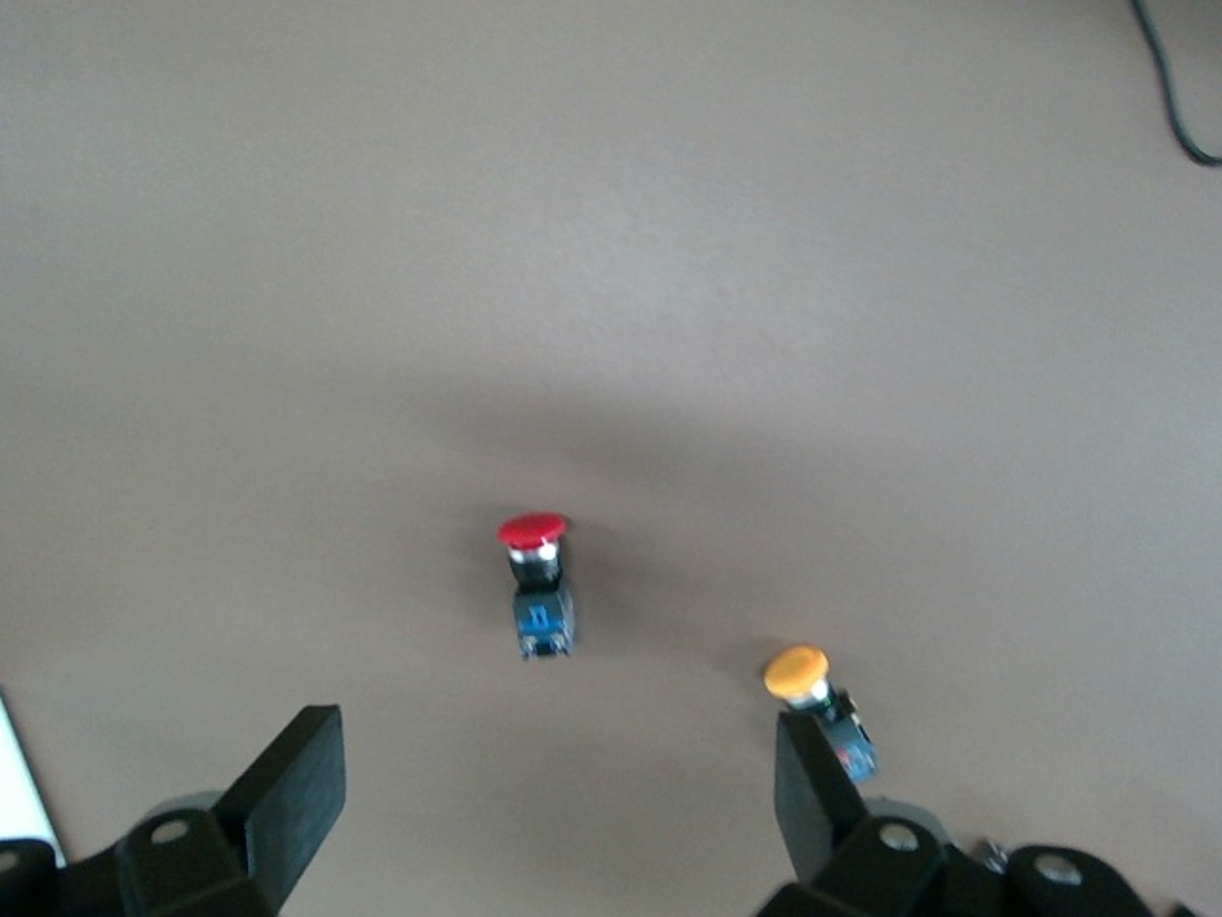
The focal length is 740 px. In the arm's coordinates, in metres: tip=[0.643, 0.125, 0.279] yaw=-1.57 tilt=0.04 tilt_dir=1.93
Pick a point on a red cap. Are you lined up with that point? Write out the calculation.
Red cap: at (531, 530)
Where the gripper would land: (612, 499)
Error right in the picture ≈ -0.045 m
Error up in the picture ≈ -0.013 m
Picture right, in the arm's axes = (cos(yaw), sin(yaw)) = (cos(-1.57), sin(-1.57)) = (0.001, -1.000)
Picture up, in the arm's axes = (-sin(yaw), cos(yaw)) = (1.000, 0.001)
Move = error right × picture right + error up × picture up = -0.045 × (0.001, -1.000) + (-0.013) × (1.000, 0.001) = (-0.013, 0.045) m
New position = tip + move = (0.643, 0.125) + (-0.013, 0.045) = (0.630, 0.170) m
Distance to move = √((-0.013)² + 0.045²) = 0.047 m
Lined up (within 0.02 m)? 0.047 ≥ 0.02, so no
